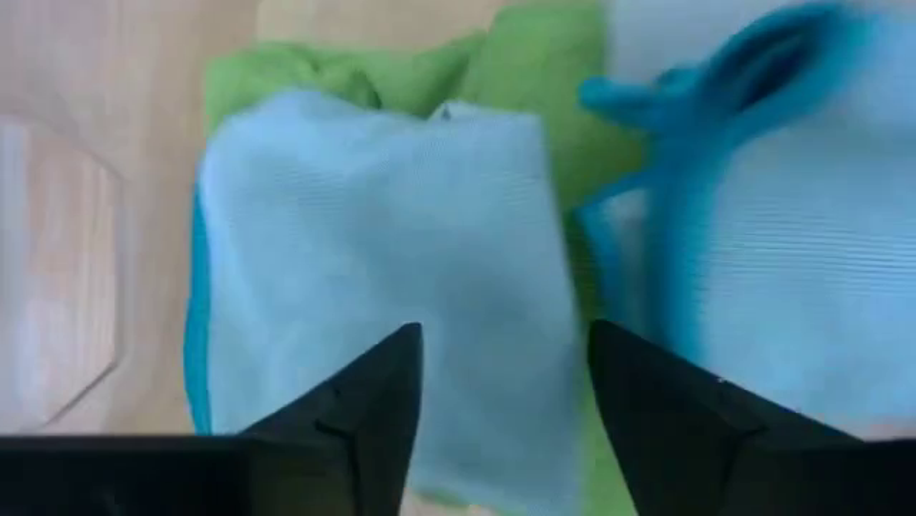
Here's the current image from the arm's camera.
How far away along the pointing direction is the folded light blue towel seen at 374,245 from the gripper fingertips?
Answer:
1.0 centimeters
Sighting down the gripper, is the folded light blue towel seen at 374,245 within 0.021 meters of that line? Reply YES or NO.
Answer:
NO
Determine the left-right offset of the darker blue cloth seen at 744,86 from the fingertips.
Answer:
4.5 centimeters right
